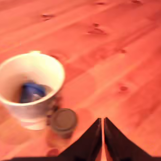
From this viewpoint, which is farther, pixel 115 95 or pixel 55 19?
pixel 55 19

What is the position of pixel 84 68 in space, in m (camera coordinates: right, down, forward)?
(0.007, -0.024, 0.340)

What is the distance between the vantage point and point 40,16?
446 millimetres

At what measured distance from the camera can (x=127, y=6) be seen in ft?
1.630

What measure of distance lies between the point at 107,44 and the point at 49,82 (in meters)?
0.185

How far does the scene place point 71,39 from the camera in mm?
395

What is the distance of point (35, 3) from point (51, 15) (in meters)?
0.074

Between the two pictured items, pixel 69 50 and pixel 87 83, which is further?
pixel 69 50

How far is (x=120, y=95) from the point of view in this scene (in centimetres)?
30.1

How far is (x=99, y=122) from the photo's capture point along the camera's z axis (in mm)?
118

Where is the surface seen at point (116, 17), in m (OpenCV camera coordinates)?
(0.095, -0.169, 0.459)

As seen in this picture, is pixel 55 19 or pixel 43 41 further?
pixel 55 19

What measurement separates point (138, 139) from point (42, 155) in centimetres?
14.0

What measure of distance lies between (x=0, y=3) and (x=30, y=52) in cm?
21.0

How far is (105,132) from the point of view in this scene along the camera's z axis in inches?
4.06

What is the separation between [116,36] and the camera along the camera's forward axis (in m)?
0.408

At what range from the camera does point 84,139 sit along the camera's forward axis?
0.093 meters
